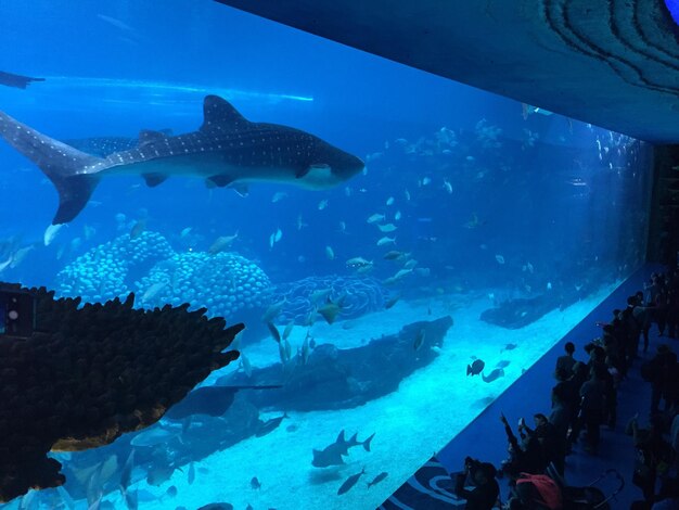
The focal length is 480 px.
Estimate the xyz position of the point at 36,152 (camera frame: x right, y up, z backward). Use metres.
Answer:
(-2.39, 0.81, -3.79)

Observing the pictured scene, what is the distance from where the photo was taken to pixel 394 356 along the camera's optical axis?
13.0 m

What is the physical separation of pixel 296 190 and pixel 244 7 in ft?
127

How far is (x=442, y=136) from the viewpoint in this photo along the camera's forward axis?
24.0 m

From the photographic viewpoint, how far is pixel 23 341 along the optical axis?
2.12m

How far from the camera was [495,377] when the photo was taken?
10.9 meters

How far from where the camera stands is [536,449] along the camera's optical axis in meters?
3.97

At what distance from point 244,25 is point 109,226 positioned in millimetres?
27855

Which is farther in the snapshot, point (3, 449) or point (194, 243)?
point (194, 243)

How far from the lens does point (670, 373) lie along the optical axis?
18.6 ft

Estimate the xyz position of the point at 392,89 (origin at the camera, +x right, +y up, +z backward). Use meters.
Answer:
(8.56, 26.90, -78.25)

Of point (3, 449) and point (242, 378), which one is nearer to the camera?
point (3, 449)

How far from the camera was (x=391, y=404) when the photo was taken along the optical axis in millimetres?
11070

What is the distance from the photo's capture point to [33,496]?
518 centimetres

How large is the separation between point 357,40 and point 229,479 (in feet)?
24.7

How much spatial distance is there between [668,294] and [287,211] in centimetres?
3130

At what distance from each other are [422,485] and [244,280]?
11.1 m

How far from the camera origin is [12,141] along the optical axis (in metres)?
3.52

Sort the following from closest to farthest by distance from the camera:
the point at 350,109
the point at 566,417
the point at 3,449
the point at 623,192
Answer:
1. the point at 3,449
2. the point at 566,417
3. the point at 623,192
4. the point at 350,109

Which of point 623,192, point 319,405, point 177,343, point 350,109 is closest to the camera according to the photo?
point 177,343

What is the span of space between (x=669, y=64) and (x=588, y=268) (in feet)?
59.5

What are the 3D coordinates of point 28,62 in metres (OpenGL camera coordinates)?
(-21.86, 13.54, -33.84)

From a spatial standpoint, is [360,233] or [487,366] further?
[360,233]
